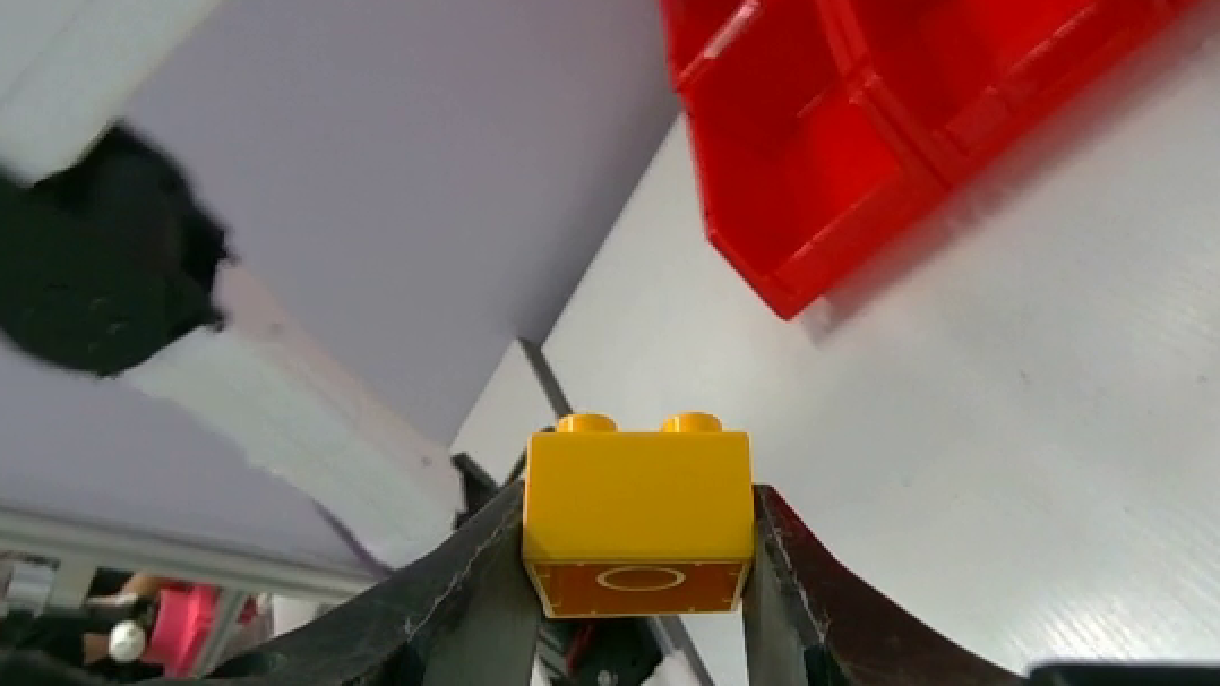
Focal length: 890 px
1. Set the gripper width for the yellow lego: how wide is it (centimeters)?
3.3 cm
